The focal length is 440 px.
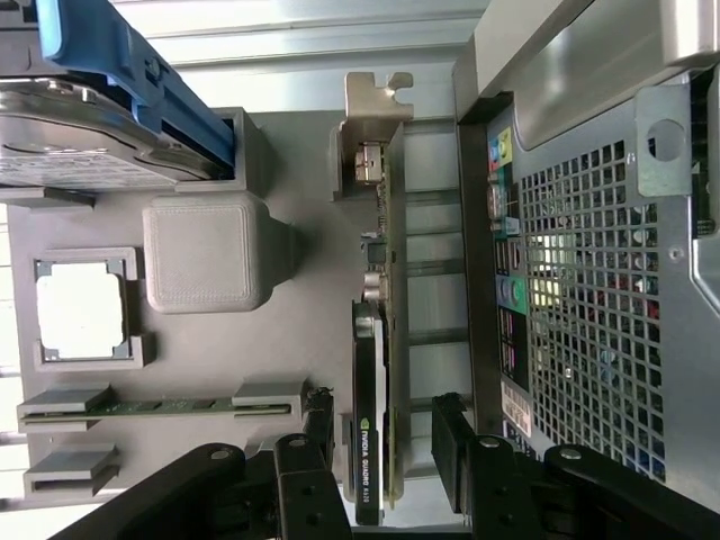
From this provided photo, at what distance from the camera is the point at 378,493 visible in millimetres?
180

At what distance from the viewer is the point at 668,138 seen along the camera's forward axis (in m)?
0.098

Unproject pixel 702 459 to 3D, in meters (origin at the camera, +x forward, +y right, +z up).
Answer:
(0.102, 0.080, -0.043)

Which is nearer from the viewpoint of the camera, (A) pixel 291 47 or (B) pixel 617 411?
(B) pixel 617 411

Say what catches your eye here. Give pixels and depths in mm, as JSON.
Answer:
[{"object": "gpu", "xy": [378, 338], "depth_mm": 174}]

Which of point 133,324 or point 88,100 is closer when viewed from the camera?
point 88,100

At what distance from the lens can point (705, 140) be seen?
101mm

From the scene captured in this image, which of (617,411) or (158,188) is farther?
(158,188)

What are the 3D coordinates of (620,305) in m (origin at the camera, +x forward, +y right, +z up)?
(0.130, 0.077, -0.009)

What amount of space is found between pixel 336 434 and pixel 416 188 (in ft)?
0.485

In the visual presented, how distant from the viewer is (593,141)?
13.6 centimetres

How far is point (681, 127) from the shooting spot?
98mm

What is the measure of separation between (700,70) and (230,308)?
120 millimetres

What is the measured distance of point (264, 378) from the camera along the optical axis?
9.87 inches

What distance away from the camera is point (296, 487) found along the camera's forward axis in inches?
3.42

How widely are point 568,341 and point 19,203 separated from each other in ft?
0.858

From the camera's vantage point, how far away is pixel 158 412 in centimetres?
22.6

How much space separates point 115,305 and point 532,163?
0.703 ft
